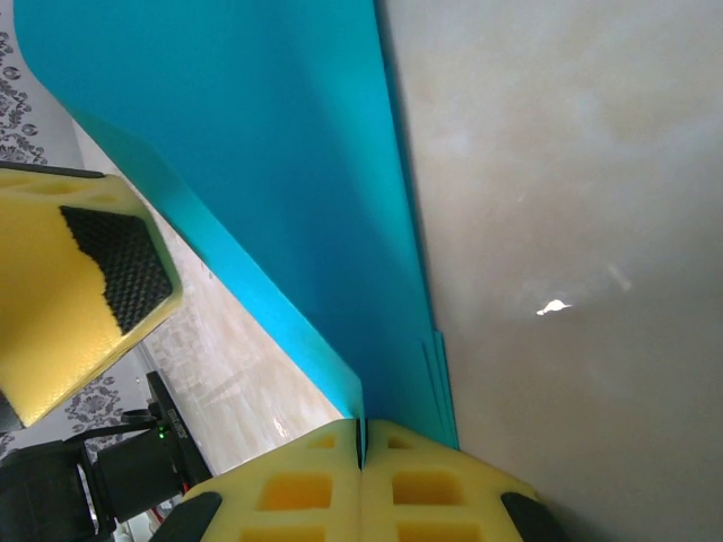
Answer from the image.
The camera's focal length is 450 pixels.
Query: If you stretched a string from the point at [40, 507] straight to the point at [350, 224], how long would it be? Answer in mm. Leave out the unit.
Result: 366
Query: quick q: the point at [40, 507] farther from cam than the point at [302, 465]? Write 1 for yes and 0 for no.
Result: 1
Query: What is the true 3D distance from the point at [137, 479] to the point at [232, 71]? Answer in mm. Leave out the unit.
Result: 374
